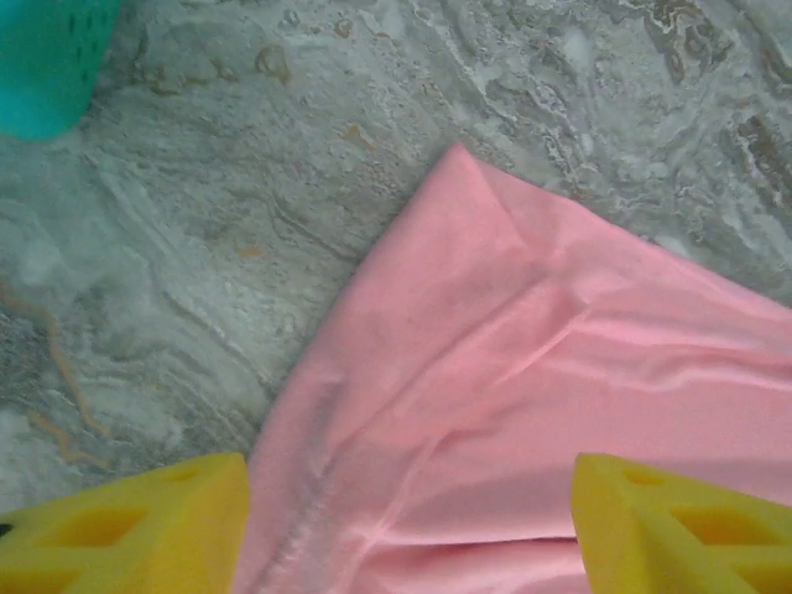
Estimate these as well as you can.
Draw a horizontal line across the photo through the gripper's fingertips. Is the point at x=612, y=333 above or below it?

In the photo, the point at x=612, y=333 is above the gripper's fingertips.

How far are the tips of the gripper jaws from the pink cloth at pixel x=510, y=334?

Right now, the pink cloth at pixel x=510, y=334 is 11.4 centimeters from the gripper tips.

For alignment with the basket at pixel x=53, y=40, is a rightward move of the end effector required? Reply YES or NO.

NO

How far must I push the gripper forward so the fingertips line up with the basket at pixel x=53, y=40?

The approach depth from the fingertips to the basket at pixel x=53, y=40 is about 7.7 centimeters.

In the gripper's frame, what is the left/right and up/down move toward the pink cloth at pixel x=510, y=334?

To center the pink cloth at pixel x=510, y=334 on the tool axis, the gripper moves 4.1 centimeters right and 2.7 centimeters down.

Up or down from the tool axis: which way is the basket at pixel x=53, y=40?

In the end effector's frame, pointing straight at the basket at pixel x=53, y=40 requires the gripper to move up.

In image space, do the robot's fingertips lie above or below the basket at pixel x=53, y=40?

The robot's fingertips appear below the basket at pixel x=53, y=40 in the image.

